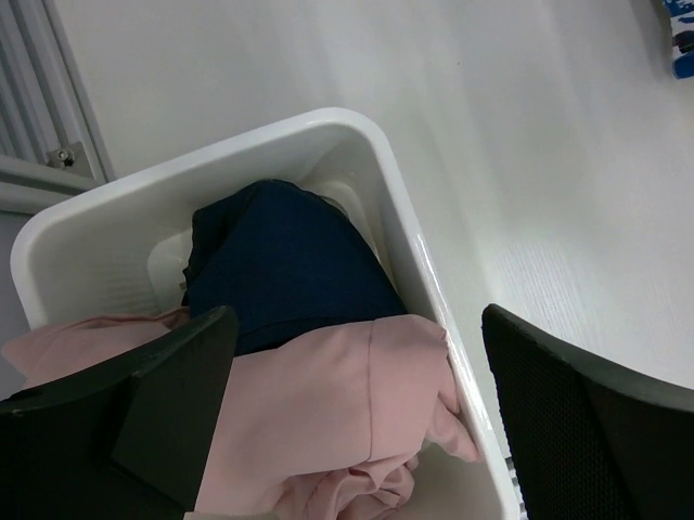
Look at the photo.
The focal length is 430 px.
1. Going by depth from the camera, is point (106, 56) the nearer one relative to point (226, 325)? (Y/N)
N.
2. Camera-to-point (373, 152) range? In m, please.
~0.293 meters.
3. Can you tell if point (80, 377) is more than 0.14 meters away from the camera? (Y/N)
N.
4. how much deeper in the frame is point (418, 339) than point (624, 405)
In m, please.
~0.158 meters.
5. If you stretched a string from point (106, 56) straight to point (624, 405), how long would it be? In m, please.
~0.554 meters.
